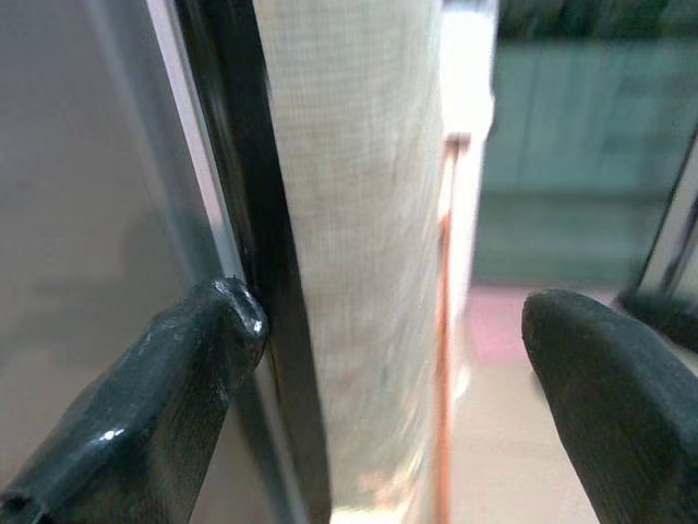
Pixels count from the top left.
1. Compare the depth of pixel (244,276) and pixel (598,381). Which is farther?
Pixel (244,276).
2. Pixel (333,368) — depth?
About 4.3 inches.
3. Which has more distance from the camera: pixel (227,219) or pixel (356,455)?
Pixel (356,455).
